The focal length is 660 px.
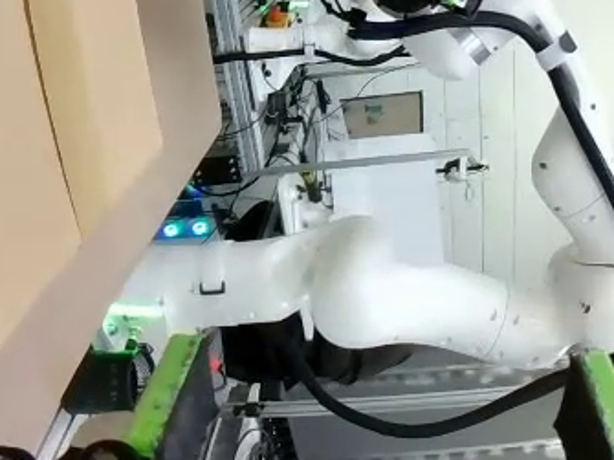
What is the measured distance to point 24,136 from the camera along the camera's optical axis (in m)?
0.291

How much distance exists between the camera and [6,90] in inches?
10.83

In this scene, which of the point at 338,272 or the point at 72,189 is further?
the point at 338,272

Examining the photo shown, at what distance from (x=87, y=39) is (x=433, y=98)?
3294 millimetres

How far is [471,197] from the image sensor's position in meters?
3.616

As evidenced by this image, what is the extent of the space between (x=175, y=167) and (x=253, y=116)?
107.7 cm

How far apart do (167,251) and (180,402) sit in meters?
0.758

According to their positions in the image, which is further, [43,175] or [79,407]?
[79,407]

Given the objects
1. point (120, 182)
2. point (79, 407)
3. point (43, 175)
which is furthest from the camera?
point (79, 407)

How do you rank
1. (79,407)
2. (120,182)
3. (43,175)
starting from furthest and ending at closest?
(79,407), (120,182), (43,175)

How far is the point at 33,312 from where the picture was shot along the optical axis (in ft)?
1.529

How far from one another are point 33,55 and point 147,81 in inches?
5.71

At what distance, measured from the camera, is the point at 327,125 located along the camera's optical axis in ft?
8.764

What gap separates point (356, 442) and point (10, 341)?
2891 millimetres

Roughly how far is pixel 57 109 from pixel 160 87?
17.44 inches

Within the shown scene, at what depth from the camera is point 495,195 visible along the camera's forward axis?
12.132 ft

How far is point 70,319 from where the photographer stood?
52.1 centimetres

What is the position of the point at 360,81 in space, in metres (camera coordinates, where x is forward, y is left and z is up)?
(2.757, -0.222, 0.628)

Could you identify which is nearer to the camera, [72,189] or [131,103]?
[72,189]

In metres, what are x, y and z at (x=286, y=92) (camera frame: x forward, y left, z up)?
(2.115, 0.068, 0.442)

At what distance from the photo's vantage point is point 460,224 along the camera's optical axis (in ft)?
12.428

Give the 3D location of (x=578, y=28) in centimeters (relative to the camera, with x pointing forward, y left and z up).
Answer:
(320.1, -143.0, 106.3)

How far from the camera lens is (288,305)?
855 millimetres
